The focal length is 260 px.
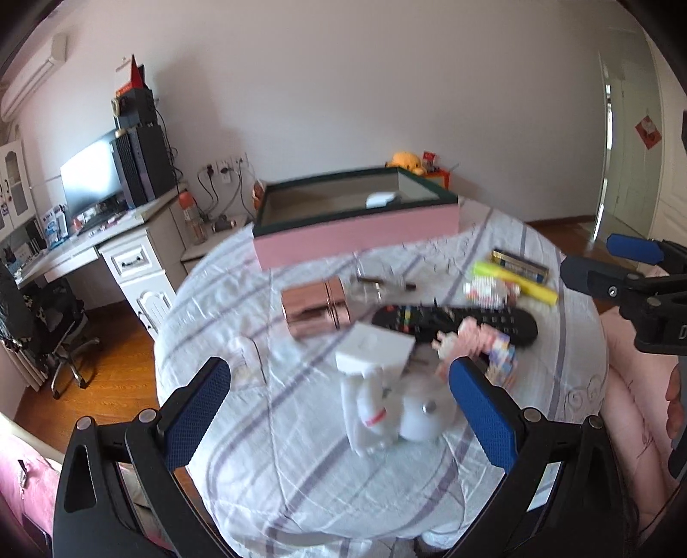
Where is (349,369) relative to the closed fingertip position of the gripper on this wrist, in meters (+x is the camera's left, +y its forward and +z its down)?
(-0.009, 0.056, 0.028)

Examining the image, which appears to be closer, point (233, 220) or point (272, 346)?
point (272, 346)

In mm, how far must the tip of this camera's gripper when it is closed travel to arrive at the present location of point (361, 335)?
71

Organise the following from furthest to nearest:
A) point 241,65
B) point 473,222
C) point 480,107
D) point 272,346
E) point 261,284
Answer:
point 480,107, point 241,65, point 473,222, point 261,284, point 272,346

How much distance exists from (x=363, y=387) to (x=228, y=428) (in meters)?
0.110

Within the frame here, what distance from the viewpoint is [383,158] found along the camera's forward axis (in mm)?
1383

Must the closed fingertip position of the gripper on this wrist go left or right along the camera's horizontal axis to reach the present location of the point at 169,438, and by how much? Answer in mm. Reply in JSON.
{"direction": "left", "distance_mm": 49}

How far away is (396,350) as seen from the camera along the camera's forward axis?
0.183 metres

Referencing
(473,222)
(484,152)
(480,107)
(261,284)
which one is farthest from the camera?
(484,152)

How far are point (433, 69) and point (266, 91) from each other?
961 mm

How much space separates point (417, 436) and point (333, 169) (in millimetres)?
1440

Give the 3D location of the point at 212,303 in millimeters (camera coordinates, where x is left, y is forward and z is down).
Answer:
(146, 285, 24)

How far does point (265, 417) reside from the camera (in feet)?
0.548

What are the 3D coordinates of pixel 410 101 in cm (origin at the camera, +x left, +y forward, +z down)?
(-41.5, 120.8, -102.9)

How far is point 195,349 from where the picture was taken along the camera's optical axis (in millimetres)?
228

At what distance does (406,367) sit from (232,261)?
28.9 cm

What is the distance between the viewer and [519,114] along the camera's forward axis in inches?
50.35

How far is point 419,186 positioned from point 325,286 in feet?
1.058

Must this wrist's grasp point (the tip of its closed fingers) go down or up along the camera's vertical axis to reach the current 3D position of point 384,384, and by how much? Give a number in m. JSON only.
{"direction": "down", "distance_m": 0.022}

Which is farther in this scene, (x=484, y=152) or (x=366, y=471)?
(x=484, y=152)

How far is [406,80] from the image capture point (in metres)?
1.131

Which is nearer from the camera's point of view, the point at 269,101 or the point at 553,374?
the point at 553,374

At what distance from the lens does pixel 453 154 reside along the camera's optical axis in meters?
1.418

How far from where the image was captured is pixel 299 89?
109.3 centimetres

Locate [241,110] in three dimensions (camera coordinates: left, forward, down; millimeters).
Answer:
(497, 1097, -892)

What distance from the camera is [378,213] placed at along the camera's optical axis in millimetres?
323

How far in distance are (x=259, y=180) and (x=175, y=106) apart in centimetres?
67.9
